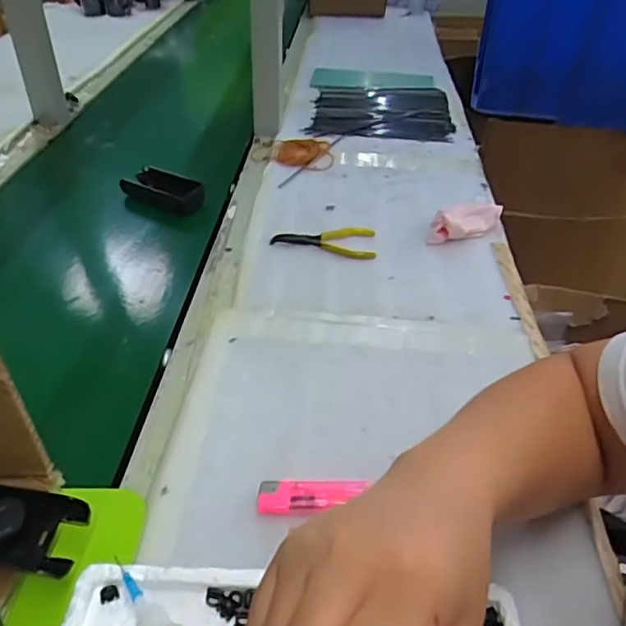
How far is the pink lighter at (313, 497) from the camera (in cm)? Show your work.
Opposite edges: (259, 487), (369, 487)
Actual size across the line of sight ≈ 7.6 cm
Size in pixels = 369 − 259 = 110 px
Focal length ≈ 570 px
Distance = focal length × actual size ÷ size in pixels = 570 × 7.6 ÷ 110 = 39.4 cm
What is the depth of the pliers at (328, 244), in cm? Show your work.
Opposite edges: (274, 236), (374, 236)
Actual size across the line of sight ≈ 11.4 cm
Size in pixels = 374 − 274 = 100 px
Distance = focal length × actual size ÷ size in pixels = 570 × 11.4 ÷ 100 = 65.0 cm
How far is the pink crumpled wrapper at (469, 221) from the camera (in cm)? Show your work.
Opposite edges: (429, 228), (501, 214)
Actual size across the line of sight ≈ 8.6 cm
Size in pixels = √((501 − 429)² + (228 − 214)²) = 73 px
Distance = focal length × actual size ÷ size in pixels = 570 × 8.6 ÷ 73 = 67.2 cm
